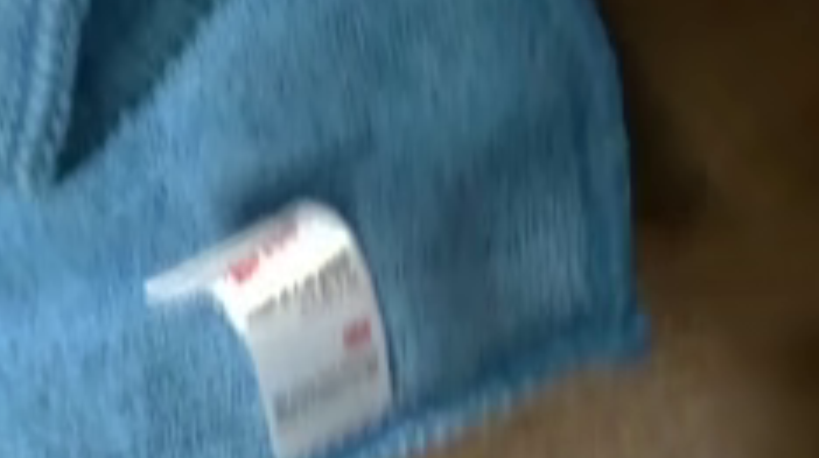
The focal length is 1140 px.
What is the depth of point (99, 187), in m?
0.152
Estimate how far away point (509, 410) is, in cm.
13.0
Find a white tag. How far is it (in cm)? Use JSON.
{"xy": [285, 281], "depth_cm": 13.7}
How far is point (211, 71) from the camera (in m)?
0.140
